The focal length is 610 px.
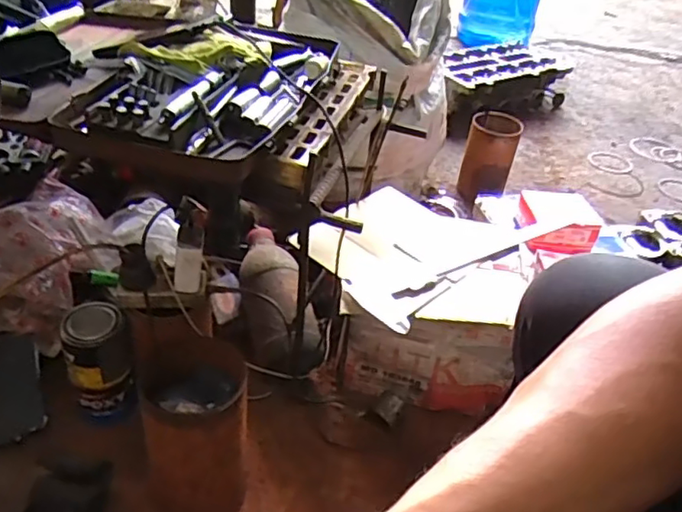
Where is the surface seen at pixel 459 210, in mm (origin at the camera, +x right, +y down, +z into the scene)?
(238, -92, 1225)

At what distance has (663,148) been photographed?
1519mm

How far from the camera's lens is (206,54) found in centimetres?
68.1

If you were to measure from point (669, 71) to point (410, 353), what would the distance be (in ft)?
5.654

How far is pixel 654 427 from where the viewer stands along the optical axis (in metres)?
0.285

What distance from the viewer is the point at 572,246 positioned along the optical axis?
962 mm

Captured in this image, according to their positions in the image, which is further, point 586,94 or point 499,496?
point 586,94

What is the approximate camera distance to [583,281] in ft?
1.344

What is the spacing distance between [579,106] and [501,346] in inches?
47.44

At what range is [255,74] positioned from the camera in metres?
0.694

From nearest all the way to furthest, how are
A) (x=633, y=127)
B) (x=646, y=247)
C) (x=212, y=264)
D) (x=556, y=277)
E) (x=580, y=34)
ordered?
1. (x=556, y=277)
2. (x=212, y=264)
3. (x=646, y=247)
4. (x=633, y=127)
5. (x=580, y=34)

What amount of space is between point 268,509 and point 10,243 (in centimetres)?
48.3

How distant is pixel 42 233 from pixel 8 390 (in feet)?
0.679

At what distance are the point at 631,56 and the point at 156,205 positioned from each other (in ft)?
5.965

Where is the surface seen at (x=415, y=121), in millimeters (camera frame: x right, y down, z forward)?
(129, -234, 1060)

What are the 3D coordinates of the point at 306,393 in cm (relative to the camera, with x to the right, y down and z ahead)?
(-4.6, 18.4, 80.8)

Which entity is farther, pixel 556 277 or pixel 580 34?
pixel 580 34

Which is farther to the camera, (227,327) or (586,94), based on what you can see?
(586,94)

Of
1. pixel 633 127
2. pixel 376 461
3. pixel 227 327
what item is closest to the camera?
pixel 376 461

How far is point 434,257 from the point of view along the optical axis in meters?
0.786

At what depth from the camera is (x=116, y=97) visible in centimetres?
58.8

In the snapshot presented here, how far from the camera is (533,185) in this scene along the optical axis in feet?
4.521

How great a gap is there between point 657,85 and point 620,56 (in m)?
0.249
